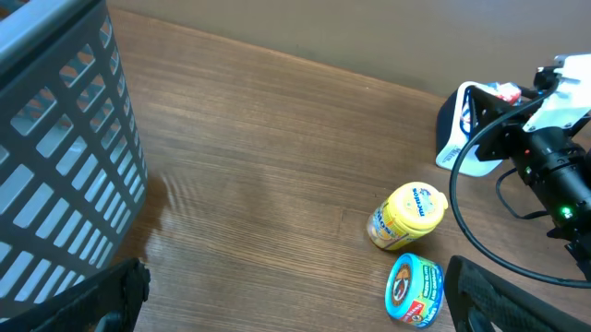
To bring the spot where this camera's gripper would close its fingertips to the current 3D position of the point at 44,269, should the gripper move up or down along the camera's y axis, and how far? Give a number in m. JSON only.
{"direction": "down", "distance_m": 0.037}

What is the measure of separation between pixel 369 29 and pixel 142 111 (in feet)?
1.290

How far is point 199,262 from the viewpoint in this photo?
1.157 ft

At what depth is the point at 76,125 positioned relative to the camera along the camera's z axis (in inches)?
7.30

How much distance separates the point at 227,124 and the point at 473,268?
419 mm

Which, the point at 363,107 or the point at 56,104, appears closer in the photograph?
the point at 56,104

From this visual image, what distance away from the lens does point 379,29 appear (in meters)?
0.506

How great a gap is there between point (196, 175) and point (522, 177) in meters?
0.397

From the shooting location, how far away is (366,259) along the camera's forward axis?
1.267ft

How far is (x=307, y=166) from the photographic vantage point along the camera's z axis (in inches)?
17.51

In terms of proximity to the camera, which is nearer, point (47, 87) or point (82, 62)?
point (47, 87)

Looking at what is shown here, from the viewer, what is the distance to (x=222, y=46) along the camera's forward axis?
546mm

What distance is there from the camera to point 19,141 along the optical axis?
148mm

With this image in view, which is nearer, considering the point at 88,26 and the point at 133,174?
the point at 88,26

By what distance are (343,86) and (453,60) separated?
0.199m

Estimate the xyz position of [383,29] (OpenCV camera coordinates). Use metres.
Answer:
(0.149, -0.233, 0.507)

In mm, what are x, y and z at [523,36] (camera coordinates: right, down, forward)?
(359, -206, 467)

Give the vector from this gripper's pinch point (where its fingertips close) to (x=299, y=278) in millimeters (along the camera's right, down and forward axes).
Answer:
(5, 102, 266)

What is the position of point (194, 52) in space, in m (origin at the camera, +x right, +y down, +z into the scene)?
(-0.180, -0.203, 0.528)

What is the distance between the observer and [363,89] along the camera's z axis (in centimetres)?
54.7

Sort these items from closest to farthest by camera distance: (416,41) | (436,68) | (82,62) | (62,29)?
1. (62,29)
2. (82,62)
3. (416,41)
4. (436,68)

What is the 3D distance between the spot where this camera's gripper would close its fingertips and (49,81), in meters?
0.158

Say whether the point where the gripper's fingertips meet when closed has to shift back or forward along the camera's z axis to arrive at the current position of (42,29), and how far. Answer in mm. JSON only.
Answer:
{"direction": "forward", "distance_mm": 27}

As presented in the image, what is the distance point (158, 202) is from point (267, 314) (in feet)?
0.632

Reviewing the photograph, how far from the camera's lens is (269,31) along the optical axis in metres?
0.551

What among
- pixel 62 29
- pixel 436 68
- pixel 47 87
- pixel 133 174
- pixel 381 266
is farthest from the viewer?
pixel 436 68

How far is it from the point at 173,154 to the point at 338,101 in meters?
0.283
